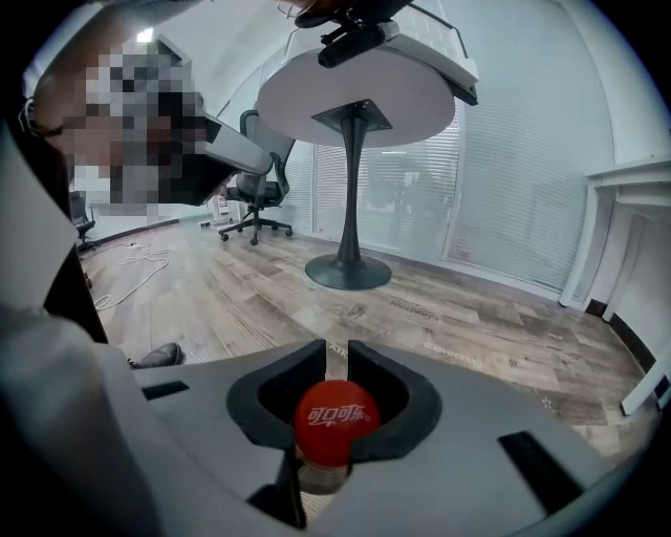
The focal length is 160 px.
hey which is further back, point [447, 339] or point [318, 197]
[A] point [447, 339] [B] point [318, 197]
B
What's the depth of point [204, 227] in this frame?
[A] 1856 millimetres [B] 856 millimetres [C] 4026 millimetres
A
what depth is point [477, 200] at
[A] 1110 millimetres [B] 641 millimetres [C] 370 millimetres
B
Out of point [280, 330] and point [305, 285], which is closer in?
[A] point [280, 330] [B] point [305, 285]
A
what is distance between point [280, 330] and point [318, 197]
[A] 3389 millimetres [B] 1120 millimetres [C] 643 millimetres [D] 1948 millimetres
B
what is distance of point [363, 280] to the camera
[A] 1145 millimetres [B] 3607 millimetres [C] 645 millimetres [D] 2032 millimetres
C
